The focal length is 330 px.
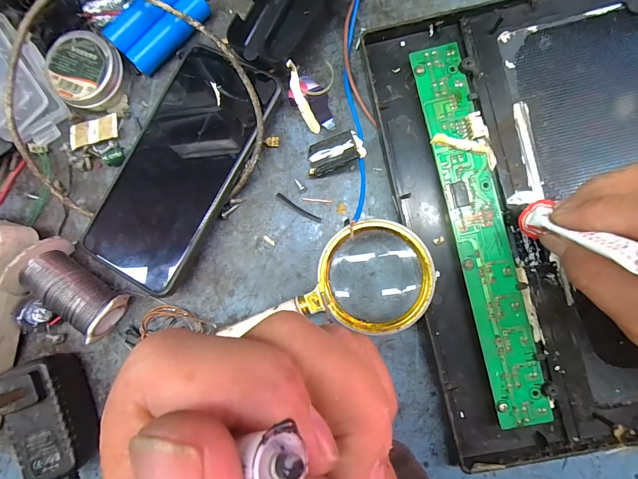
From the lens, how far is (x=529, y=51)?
22.0 centimetres

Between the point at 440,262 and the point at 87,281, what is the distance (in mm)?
230

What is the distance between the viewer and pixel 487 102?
0.217m

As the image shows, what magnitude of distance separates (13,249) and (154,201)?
0.090 meters

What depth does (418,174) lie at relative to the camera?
22.1cm

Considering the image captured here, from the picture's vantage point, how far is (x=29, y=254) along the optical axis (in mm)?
207

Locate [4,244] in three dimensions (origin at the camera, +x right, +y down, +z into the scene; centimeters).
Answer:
(-19.2, 0.3, 20.4)

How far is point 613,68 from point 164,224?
30.7 cm

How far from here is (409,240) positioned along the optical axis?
19.7 centimetres

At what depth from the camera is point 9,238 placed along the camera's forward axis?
20.7 centimetres

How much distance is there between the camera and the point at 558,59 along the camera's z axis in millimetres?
219

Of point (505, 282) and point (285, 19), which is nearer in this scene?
point (505, 282)

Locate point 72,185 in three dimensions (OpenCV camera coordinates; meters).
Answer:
(-0.178, -0.039, 0.242)

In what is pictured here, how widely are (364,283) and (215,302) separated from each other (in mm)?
103

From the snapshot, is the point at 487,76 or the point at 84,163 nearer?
the point at 487,76

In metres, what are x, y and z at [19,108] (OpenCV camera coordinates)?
(-0.190, -0.083, 0.212)

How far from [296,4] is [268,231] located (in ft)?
0.525

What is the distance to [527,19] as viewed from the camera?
0.717 feet

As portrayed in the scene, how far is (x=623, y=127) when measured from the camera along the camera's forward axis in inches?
8.37

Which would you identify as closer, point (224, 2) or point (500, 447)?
point (500, 447)

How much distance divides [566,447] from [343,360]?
201 millimetres
